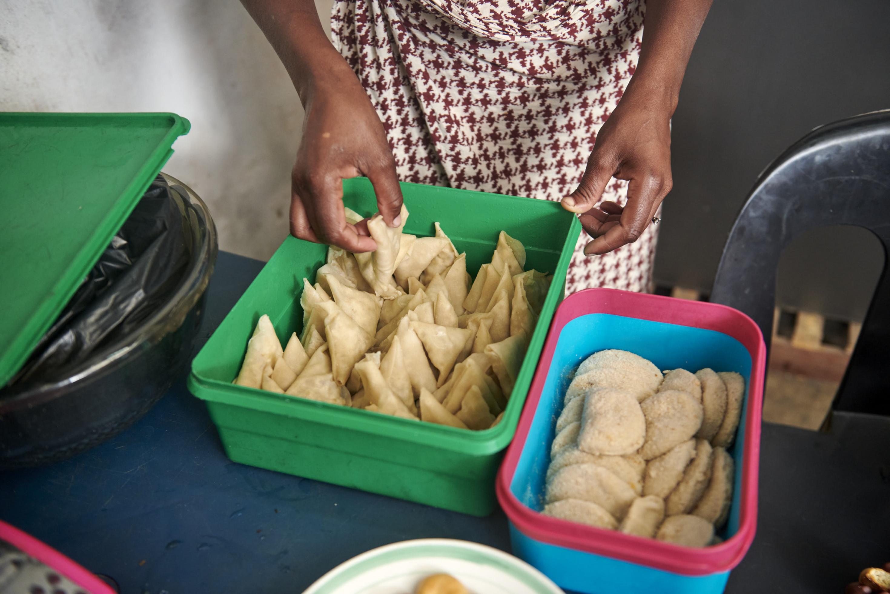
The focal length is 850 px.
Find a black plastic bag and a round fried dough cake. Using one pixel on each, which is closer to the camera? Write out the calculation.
Black plastic bag: pixel (117, 286), depth ≈ 69.1 cm
Round fried dough cake: pixel (592, 488), depth ≈ 62.1 cm
Depths: 62.1 < 69.1
Closer: round fried dough cake
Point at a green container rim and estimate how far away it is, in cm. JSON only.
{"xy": [396, 424], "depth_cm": 61.6}
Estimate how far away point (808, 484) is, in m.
0.75
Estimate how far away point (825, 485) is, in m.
0.75
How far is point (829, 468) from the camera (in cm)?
77.0
